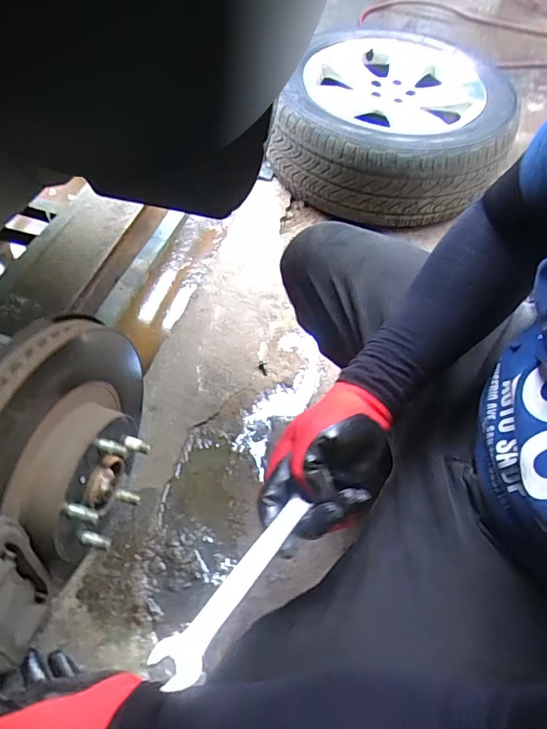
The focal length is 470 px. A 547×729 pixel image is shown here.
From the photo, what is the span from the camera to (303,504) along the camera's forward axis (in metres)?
0.39

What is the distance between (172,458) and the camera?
826mm

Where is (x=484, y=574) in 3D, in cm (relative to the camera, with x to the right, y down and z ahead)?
(19.1, 19.0, 42.3)

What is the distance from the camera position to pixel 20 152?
1.984 feet

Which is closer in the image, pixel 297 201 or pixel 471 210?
pixel 471 210

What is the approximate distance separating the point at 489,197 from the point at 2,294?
86.8 centimetres

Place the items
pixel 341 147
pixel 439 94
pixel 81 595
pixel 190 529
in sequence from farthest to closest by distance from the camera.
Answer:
pixel 439 94 → pixel 341 147 → pixel 190 529 → pixel 81 595

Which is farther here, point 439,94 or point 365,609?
point 439,94

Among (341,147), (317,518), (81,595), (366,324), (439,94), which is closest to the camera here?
(317,518)

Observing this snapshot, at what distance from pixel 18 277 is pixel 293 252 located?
605mm

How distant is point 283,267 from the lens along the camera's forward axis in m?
0.68

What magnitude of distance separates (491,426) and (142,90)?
52.3 centimetres

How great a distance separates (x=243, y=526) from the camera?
77.4cm

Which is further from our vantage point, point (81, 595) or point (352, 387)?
point (81, 595)

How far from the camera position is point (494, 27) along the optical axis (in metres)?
1.99

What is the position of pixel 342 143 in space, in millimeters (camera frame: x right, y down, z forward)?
(159, -511, 1084)

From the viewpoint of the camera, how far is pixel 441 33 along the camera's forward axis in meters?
1.99

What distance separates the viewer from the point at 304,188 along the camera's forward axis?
3.983ft

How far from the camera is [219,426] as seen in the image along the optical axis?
0.87m

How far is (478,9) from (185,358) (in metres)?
2.26

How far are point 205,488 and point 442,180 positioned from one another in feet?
2.89

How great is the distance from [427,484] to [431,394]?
0.352ft

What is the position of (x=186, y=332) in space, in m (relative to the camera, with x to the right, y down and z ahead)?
(-0.183, -0.068, 0.991)
